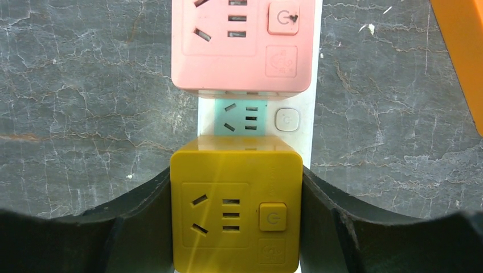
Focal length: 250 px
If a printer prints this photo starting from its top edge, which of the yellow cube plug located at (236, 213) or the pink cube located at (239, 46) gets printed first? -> the pink cube
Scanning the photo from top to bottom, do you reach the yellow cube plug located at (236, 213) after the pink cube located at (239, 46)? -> yes
